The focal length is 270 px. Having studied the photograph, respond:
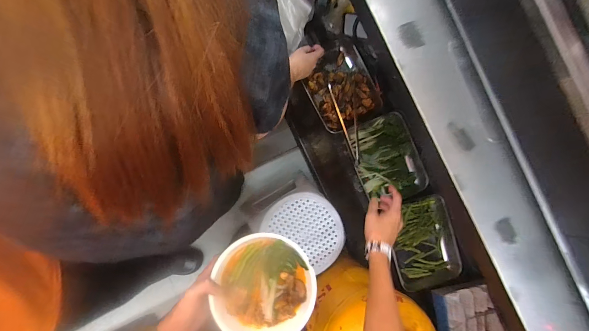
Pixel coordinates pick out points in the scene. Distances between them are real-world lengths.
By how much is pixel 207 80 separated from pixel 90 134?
0.321 feet

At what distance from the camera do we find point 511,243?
40.7 centimetres

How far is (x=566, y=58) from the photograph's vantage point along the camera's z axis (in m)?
0.296

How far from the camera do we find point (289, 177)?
1.320 meters

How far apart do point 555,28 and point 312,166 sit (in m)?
0.991

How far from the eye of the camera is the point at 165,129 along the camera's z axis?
0.234m

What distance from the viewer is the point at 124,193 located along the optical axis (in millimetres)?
256

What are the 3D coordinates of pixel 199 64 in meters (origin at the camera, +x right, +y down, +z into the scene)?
(-0.076, -0.082, 0.220)

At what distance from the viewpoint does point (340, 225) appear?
897 mm

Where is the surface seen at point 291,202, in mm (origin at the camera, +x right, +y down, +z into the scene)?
(-9, 123, 890)

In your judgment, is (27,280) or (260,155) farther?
(260,155)

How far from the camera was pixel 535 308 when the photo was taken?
0.392 m

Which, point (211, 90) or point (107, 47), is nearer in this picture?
point (107, 47)

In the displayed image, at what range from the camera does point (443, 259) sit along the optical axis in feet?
2.737

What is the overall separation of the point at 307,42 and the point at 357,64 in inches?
6.74

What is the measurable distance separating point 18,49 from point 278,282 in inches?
17.61

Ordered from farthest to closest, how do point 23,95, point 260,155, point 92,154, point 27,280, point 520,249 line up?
point 260,155
point 27,280
point 520,249
point 92,154
point 23,95

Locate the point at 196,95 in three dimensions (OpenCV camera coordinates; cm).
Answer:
(-8.3, -5.9, 23.0)

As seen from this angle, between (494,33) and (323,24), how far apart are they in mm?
522

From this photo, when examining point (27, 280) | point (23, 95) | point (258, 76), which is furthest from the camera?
point (27, 280)

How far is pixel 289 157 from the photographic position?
4.299ft

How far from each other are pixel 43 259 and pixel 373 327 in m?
0.624

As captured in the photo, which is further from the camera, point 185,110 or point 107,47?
point 185,110
